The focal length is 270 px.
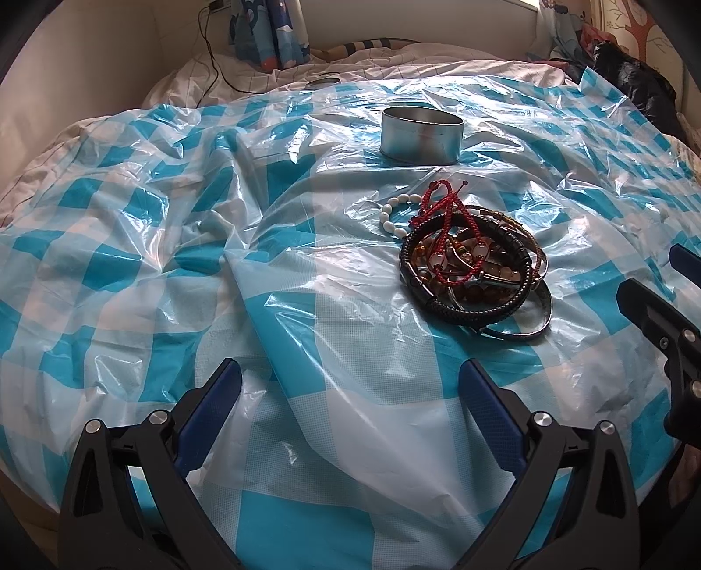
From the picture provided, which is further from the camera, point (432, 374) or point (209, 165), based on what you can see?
point (209, 165)

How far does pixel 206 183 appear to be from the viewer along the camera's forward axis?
281 millimetres

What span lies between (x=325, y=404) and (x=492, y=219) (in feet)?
0.54

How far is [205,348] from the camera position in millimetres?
141

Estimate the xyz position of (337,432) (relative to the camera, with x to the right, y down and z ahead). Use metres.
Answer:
(-0.004, 0.052, 0.086)

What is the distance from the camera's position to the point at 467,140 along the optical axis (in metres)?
0.30

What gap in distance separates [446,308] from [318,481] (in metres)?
0.10

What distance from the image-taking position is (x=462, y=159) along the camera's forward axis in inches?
10.84

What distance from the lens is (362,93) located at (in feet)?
1.63

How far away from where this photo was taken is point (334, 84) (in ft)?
1.91

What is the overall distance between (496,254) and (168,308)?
233 millimetres

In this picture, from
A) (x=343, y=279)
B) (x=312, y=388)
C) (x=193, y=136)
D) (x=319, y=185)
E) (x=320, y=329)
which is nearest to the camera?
(x=312, y=388)

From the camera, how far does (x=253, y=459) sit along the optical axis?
0.305 ft

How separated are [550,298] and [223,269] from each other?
9.15 inches

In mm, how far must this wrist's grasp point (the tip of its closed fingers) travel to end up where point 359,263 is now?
63

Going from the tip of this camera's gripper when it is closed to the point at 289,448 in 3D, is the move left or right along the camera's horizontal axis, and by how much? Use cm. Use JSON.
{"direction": "left", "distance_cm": 2.4}

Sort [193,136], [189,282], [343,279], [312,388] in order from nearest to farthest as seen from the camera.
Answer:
[312,388] → [343,279] → [189,282] → [193,136]

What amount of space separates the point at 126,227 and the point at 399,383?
316 millimetres

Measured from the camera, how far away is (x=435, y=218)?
16.4 cm

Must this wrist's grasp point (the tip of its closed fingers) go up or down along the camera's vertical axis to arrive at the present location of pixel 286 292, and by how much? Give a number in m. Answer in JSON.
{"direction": "up", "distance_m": 0.031}

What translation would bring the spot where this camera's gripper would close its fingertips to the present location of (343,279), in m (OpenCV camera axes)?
(-0.003, -0.038, 0.019)

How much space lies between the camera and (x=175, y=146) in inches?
14.53

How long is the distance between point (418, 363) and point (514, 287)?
0.07 meters

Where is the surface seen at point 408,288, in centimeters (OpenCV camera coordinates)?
(3.4, 0.1, 14.9)

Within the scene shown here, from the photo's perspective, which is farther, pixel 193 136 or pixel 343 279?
pixel 193 136

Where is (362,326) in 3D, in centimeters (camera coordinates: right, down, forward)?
(0.7, 2.0, 12.8)

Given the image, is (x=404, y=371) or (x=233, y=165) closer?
(x=404, y=371)
